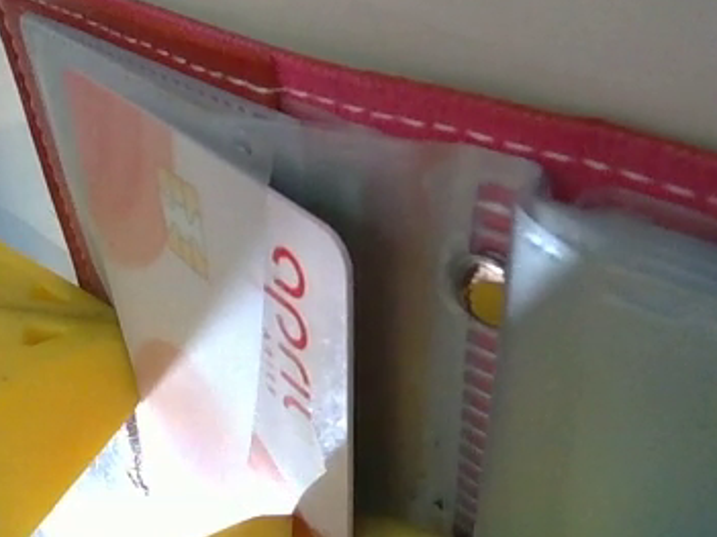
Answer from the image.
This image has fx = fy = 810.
How much farther into the scene does the spot at pixel 84,221 lie than the spot at pixel 260,278? Reply in plain English.
The difference in camera distance, the spot at pixel 84,221 minus the spot at pixel 260,278, is 37 millimeters.

Which is nearer to the camera, would you say: the spot at pixel 176,129 or the spot at pixel 597,96? Reply in plain English.
Depth-wise, of the spot at pixel 176,129 and the spot at pixel 597,96, the nearer is the spot at pixel 597,96.

For the spot at pixel 166,325 and the spot at pixel 199,137, whose distance to the camera is larger? Reply in plain English.
Comparing the spot at pixel 199,137 and the spot at pixel 166,325, the more distant object is the spot at pixel 166,325.

